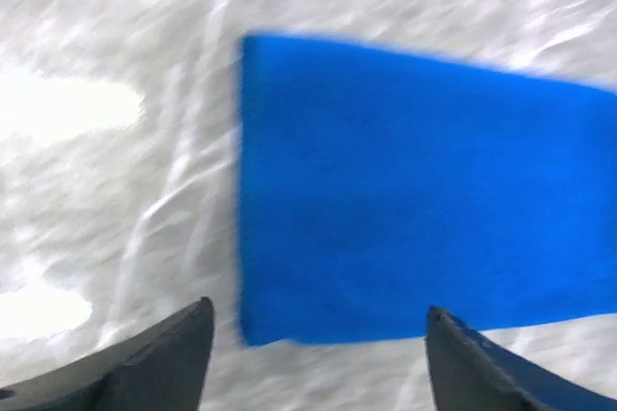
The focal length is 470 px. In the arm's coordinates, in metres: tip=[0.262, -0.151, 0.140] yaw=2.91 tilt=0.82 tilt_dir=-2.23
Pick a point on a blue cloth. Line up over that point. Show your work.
Blue cloth: pixel (409, 183)
Going straight down, the gripper lands at: (236, 257)
Error right in the image ≈ 0.108 m
Error up in the image ≈ 0.042 m
Image right, in the arm's axes = (cos(yaw), sin(yaw)) = (cos(2.91), sin(2.91)) = (-0.973, 0.230)
Image up, in the arm's axes = (-sin(yaw), cos(yaw)) = (-0.230, -0.973)
Move = error right × image right + error up × image up = 0.108 × (-0.973, 0.230) + 0.042 × (-0.230, -0.973) = (-0.115, -0.016) m
Goal = tip + move = (0.262, -0.151) + (-0.115, -0.016) = (0.147, -0.167) m
Distance to move = √((-0.115)² + (-0.016)²) = 0.116 m
Already lined up (within 0.02 m)? 0.116 ≥ 0.02, so no
